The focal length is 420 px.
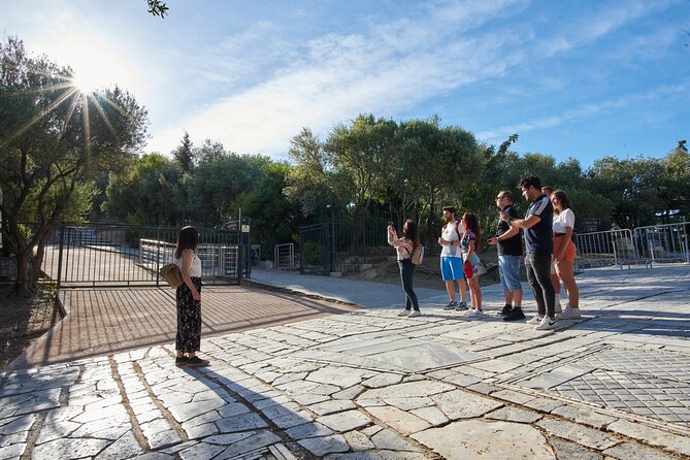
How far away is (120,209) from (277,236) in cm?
2380

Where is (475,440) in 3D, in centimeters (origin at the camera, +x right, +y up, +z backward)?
(68, -109, -215)

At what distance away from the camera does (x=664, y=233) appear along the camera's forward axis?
41.1ft

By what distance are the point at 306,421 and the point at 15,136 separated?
29.9 feet

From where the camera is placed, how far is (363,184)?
18.3 m

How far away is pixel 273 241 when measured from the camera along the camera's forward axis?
21.8 meters

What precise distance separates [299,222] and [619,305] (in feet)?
58.6

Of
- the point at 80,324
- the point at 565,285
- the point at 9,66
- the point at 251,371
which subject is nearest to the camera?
the point at 251,371

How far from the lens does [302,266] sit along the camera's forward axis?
54.3 feet

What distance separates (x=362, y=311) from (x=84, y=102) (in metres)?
8.11

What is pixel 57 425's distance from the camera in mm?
2809

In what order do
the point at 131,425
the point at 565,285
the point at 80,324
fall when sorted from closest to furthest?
1. the point at 131,425
2. the point at 565,285
3. the point at 80,324

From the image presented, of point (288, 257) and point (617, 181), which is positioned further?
point (617, 181)

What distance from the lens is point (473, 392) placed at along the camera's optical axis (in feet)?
9.30

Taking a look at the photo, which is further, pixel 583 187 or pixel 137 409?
pixel 583 187

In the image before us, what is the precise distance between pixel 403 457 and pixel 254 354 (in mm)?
2895

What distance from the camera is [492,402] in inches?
103

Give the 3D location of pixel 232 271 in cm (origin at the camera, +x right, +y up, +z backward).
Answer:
(-402, -149, -1485)

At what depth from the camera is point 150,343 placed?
18.4 feet

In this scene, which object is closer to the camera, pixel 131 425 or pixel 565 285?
pixel 131 425

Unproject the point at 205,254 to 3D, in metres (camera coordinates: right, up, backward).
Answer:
(-5.18, -0.90, -15.44)

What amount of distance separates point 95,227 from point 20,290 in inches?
115

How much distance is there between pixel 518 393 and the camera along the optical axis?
2.73 meters
